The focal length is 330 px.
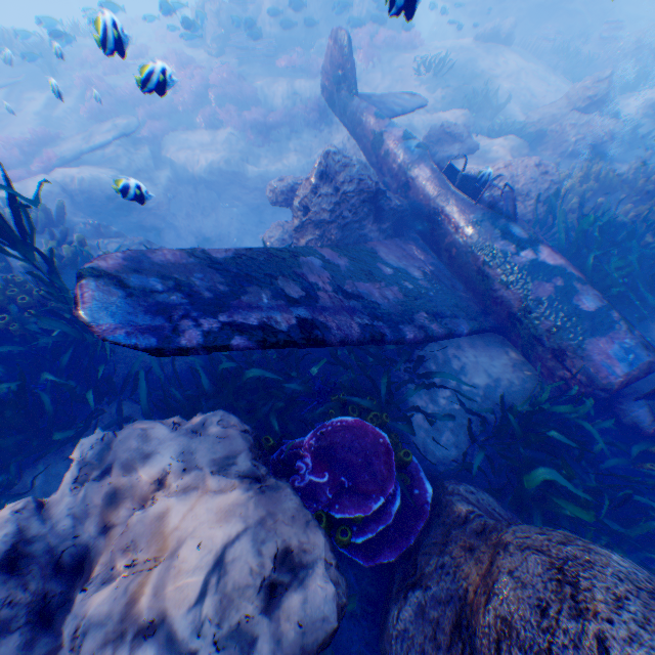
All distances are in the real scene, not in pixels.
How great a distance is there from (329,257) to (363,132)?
5023mm

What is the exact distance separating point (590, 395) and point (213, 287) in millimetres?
5421

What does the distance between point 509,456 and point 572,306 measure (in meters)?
2.56

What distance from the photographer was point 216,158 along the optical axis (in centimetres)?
1414

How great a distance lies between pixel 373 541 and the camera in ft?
11.7

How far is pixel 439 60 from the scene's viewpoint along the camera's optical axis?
14.9 meters

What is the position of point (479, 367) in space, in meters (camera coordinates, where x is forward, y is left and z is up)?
(5.40, -2.51, -0.67)

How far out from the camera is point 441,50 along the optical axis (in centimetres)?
1623

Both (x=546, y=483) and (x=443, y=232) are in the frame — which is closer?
(x=546, y=483)

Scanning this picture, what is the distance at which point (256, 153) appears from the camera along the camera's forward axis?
15.2 m

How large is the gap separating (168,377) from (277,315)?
2.75 m

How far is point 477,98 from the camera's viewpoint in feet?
43.0

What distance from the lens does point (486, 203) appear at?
6008mm

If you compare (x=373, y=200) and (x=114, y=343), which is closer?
(x=114, y=343)

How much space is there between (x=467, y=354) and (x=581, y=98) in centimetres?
1213

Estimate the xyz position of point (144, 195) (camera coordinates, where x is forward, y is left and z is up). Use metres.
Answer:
(4.05, 2.26, 1.63)

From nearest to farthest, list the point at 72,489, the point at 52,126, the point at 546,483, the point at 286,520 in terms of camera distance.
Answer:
the point at 286,520 < the point at 72,489 < the point at 546,483 < the point at 52,126

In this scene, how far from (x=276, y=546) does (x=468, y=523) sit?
2.12 m

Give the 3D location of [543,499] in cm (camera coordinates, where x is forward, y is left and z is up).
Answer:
(430, -284, -226)

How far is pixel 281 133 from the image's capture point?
1558 cm

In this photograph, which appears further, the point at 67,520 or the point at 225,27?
the point at 225,27

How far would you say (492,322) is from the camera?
230 inches

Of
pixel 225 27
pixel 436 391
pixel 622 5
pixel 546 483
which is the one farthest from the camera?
pixel 622 5
